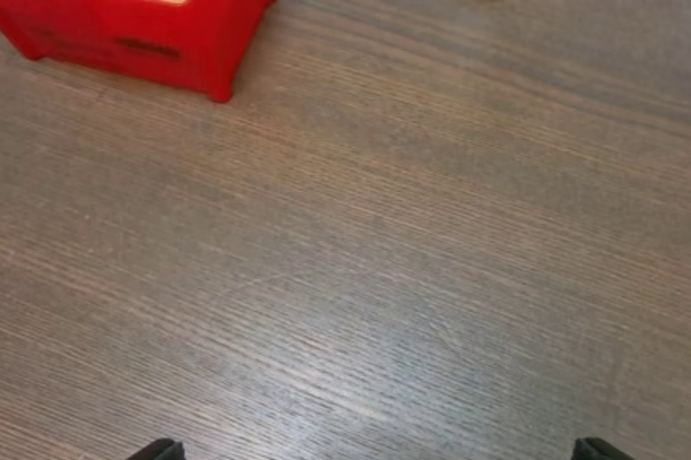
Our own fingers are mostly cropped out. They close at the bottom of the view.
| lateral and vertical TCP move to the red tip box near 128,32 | 0.12 m to the left; 0.07 m up |
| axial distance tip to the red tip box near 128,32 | 0.19 m |
